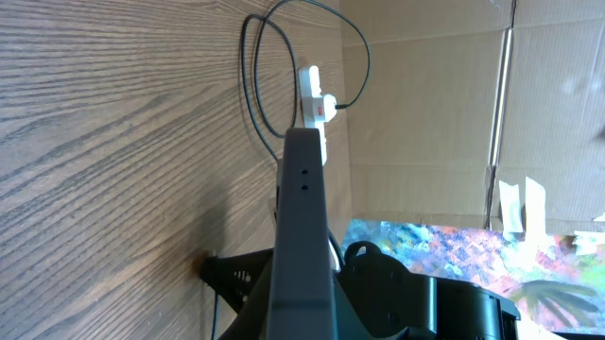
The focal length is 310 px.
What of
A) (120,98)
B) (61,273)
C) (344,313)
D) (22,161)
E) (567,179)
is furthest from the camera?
(567,179)

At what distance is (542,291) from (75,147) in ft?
4.23

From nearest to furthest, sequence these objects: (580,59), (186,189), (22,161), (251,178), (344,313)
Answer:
(344,313) → (22,161) → (186,189) → (251,178) → (580,59)

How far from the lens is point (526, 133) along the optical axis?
0.85 metres

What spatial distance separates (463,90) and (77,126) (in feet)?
3.00

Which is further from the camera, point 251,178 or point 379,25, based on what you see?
point 379,25

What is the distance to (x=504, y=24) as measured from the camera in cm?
77.9

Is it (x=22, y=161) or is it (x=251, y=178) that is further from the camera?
(x=251, y=178)

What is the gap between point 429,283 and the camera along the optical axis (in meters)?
0.21

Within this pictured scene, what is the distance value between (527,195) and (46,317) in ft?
3.59

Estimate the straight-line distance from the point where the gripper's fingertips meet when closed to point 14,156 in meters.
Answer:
0.19

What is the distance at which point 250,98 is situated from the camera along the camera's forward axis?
42.3 cm

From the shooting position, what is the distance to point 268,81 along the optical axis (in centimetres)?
47.5

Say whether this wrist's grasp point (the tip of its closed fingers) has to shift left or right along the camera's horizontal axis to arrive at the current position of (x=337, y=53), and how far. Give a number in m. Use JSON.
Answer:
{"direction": "right", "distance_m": 0.100}

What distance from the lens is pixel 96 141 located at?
220 mm

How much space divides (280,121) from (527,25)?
0.71m

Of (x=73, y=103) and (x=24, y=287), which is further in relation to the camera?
(x=73, y=103)

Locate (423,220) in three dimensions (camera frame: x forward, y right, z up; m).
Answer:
(1.036, 0.404, -0.168)

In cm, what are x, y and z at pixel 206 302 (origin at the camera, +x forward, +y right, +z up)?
(34.2, -10.8, -14.8)

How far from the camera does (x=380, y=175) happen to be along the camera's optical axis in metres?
1.03

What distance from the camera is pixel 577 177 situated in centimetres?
84.6

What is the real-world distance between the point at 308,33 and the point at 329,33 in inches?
6.73

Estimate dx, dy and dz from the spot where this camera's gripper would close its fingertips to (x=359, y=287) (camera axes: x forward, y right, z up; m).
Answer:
(0.124, 0.041, -0.050)

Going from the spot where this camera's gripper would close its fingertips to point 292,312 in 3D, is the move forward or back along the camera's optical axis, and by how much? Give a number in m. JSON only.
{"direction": "back", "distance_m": 0.027}

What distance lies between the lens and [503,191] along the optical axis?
3.023ft

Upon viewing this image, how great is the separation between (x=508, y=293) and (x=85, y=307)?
48.20 inches

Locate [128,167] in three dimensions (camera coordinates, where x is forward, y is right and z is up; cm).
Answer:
(24.5, -14.0, 0.2)
